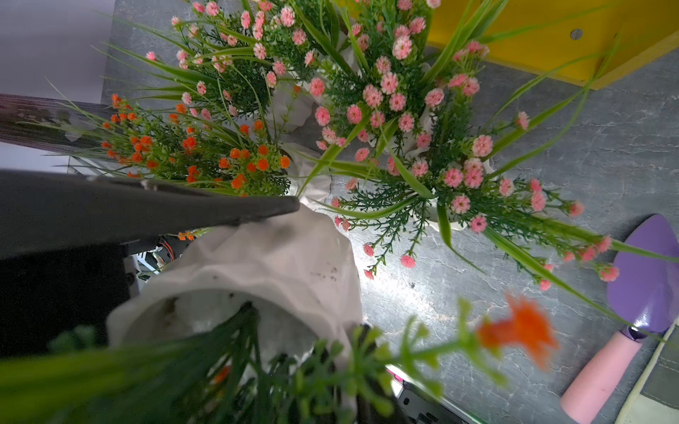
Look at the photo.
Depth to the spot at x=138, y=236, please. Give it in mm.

58 mm

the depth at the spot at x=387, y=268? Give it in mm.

324 mm

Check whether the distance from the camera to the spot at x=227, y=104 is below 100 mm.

no

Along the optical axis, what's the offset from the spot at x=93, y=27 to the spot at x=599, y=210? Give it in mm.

-218 mm

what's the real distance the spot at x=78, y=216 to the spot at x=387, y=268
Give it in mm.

309 mm

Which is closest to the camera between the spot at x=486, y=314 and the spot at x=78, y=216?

the spot at x=78, y=216

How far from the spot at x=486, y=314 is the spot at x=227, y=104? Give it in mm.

363 mm

